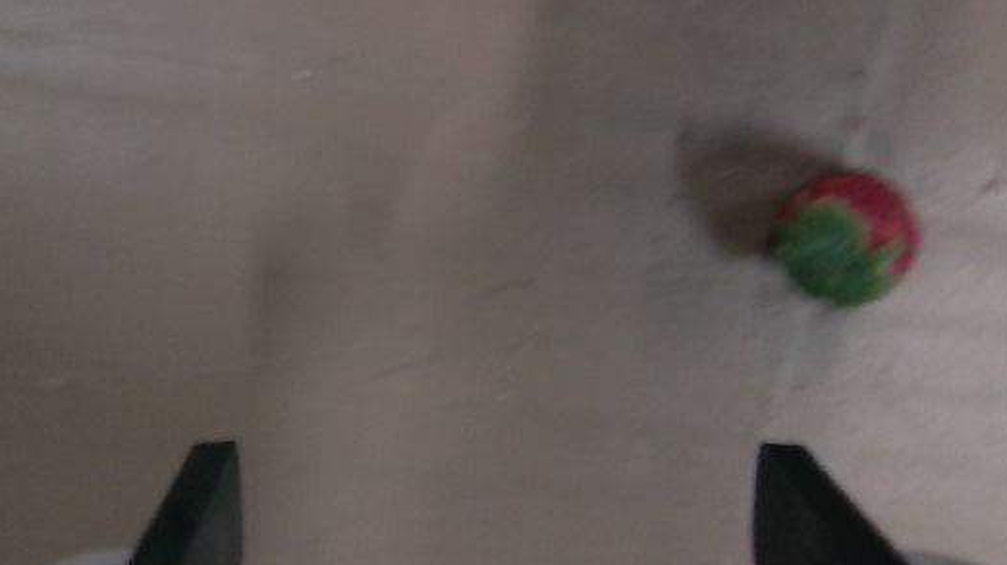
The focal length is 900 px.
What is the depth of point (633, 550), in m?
0.25
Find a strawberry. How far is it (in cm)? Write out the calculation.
Position in the image: (847, 230)
Edge pixels: (798, 284), (895, 188)
Size in the image = √((895 - 798)² + (284 - 188)²) = 136 px
True size ≈ 3.5 cm
Distance = focal length × true size / size in the image = 900 × 3.5 / 136 = 23.2 cm
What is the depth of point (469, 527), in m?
0.24
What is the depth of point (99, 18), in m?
0.20
